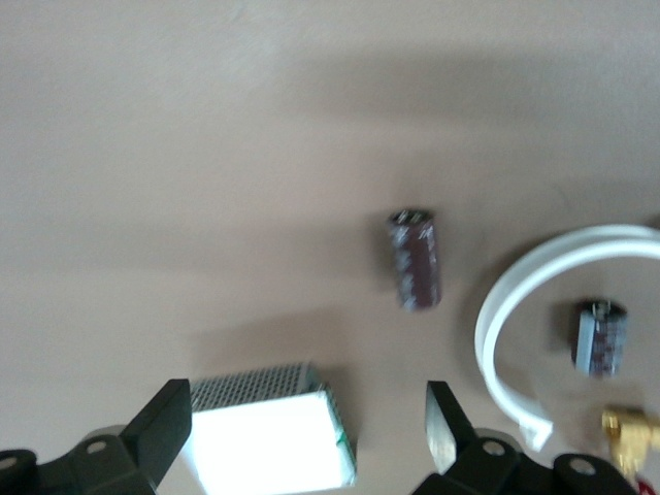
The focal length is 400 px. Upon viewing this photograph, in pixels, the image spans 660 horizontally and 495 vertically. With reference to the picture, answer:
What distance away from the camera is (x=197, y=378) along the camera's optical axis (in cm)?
33.5

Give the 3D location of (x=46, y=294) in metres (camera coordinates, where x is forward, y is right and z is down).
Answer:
(0.308, -0.223, 0.033)

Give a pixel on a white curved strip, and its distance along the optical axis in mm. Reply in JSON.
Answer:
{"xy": [506, 295], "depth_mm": 264}

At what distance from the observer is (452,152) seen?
0.248 meters

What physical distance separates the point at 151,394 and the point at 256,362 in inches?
4.09

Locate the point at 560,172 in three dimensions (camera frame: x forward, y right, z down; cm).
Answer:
(24.9, 14.2, -5.0)

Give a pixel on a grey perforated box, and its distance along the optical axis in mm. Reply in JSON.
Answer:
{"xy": [272, 427], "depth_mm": 301}

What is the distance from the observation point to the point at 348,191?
26.2cm

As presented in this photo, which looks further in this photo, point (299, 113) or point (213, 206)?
point (213, 206)

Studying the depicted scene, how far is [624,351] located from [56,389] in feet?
1.540

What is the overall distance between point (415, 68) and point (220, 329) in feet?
0.755

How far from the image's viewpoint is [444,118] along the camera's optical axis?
0.240 meters

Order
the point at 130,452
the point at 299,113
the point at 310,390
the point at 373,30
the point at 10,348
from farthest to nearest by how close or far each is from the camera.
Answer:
1. the point at 10,348
2. the point at 310,390
3. the point at 299,113
4. the point at 373,30
5. the point at 130,452

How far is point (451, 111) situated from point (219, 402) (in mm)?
263

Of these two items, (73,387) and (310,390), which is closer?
(310,390)

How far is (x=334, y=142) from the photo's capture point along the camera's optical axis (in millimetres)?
249

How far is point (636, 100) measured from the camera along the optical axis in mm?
230

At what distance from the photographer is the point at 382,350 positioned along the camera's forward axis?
31.2 cm

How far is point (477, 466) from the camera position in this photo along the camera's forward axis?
9.8 centimetres

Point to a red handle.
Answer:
[646, 487]
